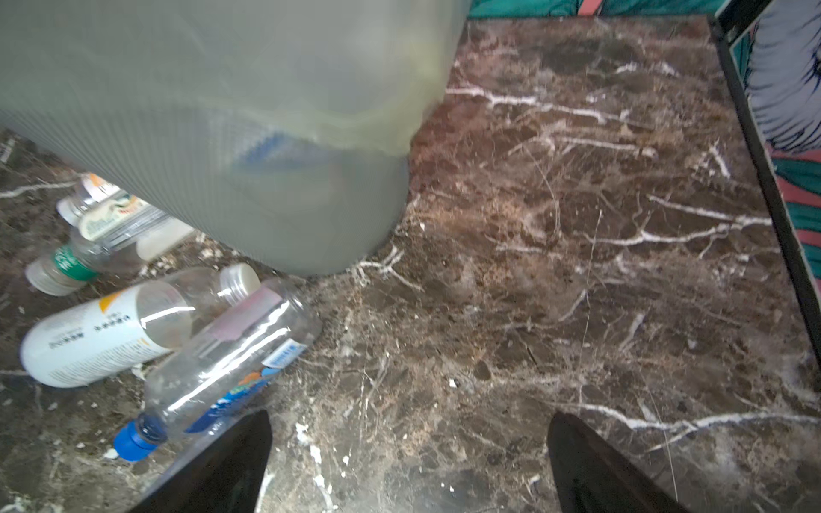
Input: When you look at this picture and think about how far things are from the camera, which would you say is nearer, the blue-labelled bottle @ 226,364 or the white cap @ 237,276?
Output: The blue-labelled bottle.
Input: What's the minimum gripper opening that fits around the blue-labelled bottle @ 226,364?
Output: Approx. 6.8 centimetres.
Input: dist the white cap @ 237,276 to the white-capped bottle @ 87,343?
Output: Approx. 12.6 centimetres.
